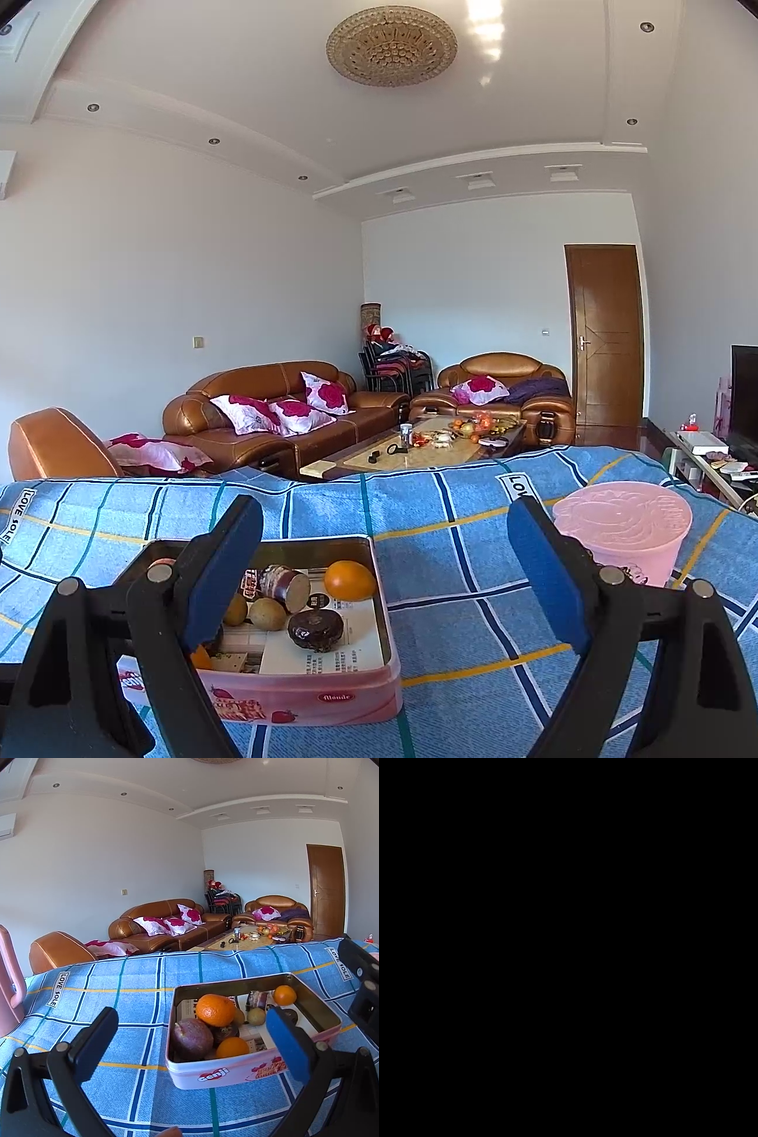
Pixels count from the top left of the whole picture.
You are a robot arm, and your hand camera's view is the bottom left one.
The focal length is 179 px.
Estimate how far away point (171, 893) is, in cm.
340.7
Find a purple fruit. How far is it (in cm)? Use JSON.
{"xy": [192, 1037], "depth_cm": 17.1}
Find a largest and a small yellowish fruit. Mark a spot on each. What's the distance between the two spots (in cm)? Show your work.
Largest: pixel (215, 1010), depth ≈ 19.6 cm
Small yellowish fruit: pixel (256, 1016), depth ≈ 22.2 cm
Gap in the image plane ≈ 6.4 cm
Depth gap = 22.2 - 19.6 = 2.6 cm
Straight-line distance = √(gap in the image plane² + depth gap²) = √(6.4² + 2.6²) = 6.9 cm
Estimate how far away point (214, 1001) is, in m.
0.203
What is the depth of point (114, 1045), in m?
0.212
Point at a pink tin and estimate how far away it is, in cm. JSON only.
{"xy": [226, 1075], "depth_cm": 14.0}
